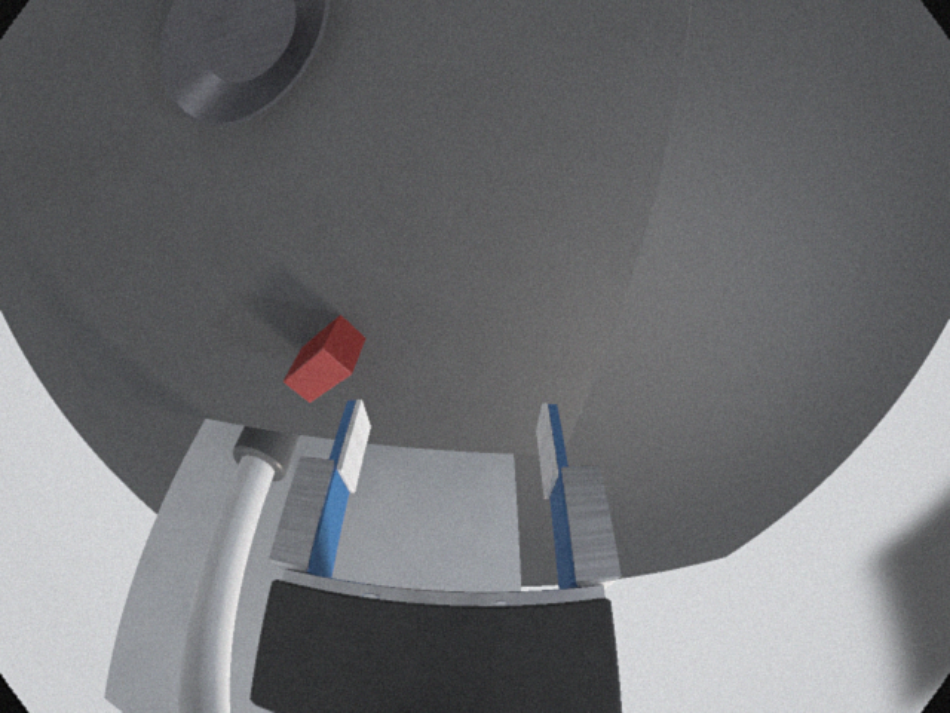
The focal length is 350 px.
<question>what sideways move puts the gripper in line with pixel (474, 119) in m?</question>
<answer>right: 0.007 m</answer>
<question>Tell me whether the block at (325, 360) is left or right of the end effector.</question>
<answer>left</answer>
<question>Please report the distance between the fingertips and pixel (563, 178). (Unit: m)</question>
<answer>0.178 m</answer>
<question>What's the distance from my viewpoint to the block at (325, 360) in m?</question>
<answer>0.261 m</answer>
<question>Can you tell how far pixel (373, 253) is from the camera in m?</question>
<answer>0.255 m</answer>
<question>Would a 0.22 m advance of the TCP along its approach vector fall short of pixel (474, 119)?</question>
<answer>nope</answer>
